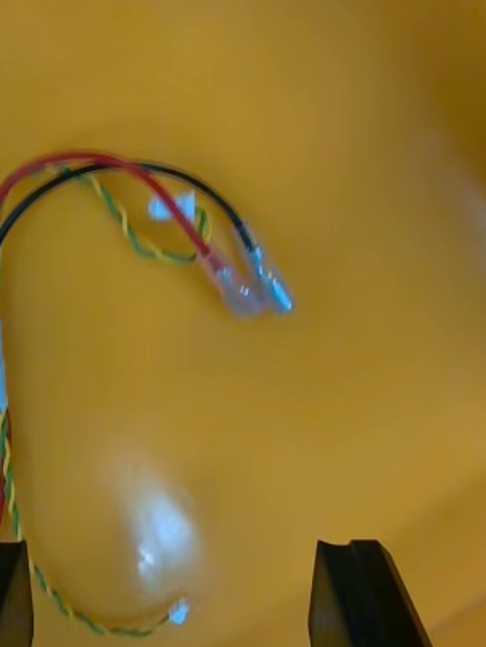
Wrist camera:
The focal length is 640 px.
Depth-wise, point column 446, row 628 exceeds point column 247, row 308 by 5.9 cm.
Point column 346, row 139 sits 13.9 cm from the camera.
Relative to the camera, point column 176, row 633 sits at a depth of 19.5 cm.
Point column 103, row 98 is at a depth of 12.5 cm.
